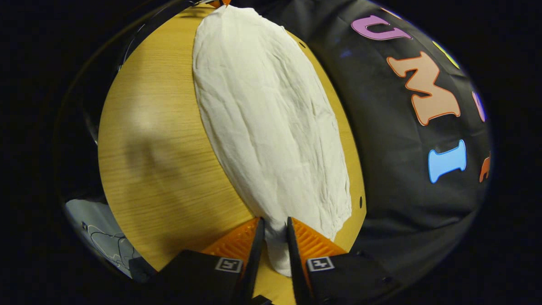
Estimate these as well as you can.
Check which of the point at (x=349, y=111) and the point at (x=213, y=208) is farther from the camera. point at (x=349, y=111)
Please tell me the depth of the point at (x=378, y=166) as seen from the camera. Give it in cm. Leave out the unit. 52.6
Which object lies further away from the lens, the point at (x=260, y=213) or the point at (x=371, y=64)? point at (x=371, y=64)
Checking: how far is the point at (x=183, y=192) from my camera right now? Give it in cm. Leave out the unit. 9.0
depth from camera for the point at (x=391, y=157)
Give it in cm. Leave out the unit. 47.2
